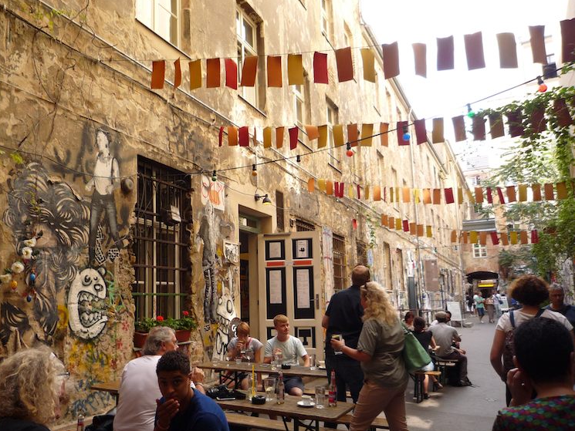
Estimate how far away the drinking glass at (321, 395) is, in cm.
447.3
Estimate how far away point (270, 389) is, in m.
4.938
